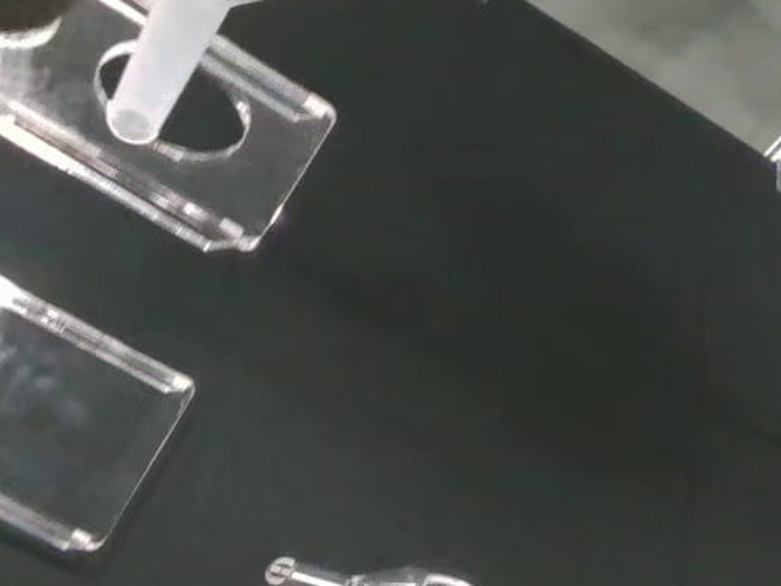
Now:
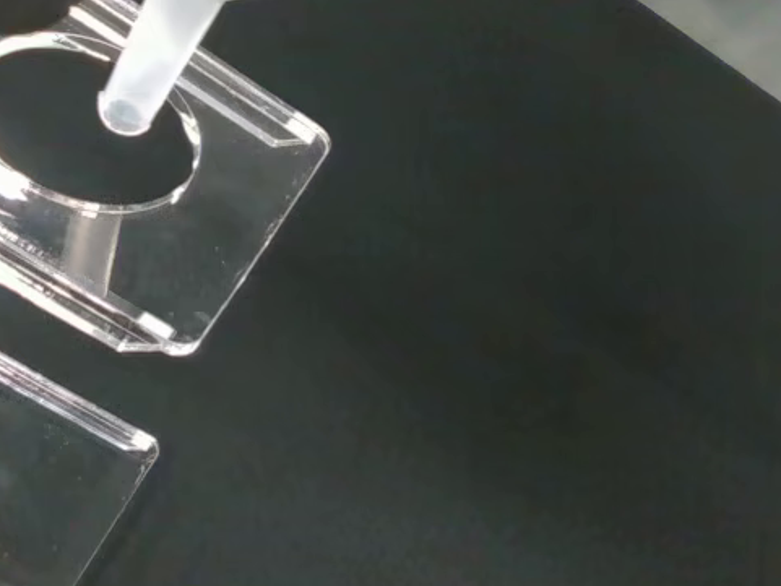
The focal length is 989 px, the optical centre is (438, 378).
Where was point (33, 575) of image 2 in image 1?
[103, 481]
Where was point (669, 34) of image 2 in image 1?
[602, 60]
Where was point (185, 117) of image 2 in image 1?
[235, 100]
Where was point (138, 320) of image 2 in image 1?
[220, 225]
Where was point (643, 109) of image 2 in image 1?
[581, 123]
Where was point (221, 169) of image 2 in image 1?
[263, 133]
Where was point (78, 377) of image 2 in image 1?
[126, 334]
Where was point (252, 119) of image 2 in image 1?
[280, 101]
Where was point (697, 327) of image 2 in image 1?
[633, 301]
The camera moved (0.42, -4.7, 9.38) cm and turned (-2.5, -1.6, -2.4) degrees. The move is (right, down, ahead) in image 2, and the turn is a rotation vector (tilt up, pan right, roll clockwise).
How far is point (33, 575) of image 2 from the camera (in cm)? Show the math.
In image 1: (103, 481)
Lens distortion: small
With the camera's turn undone = (103, 481) rotated by (2.5, 1.6, 2.4) degrees = (131, 423)
Shift in y = 423 − 575 = -152 px
Pixels from centre = 423 − 378 = 45 px
Depth = (focal length × move down − pixels from centre × move ahead) / shift = (989 × (-4.7) − 45 × 9.38) / (-152) = (-4648.3 − 422.1) / (-152) = -5070.4 / (-152) = 33.4 cm
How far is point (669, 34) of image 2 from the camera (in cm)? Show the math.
In image 1: (602, 60)
Lens distortion: small
With the camera's turn undone = (602, 60) rotated by (2.5, 1.6, 2.4) degrees = (648, 18)
Shift in x = 648 − 669 = -21 px
Pixels from centre = 648 − 438 = 210 px
Depth = (focal length × move right − pixels from centre × move ahead) / shift = (989 × 0.42 − 210 × 9.38) / (-21) = (415.38 − 1969.8) / (-21) = -1554.42 / (-21) = 74.0 cm
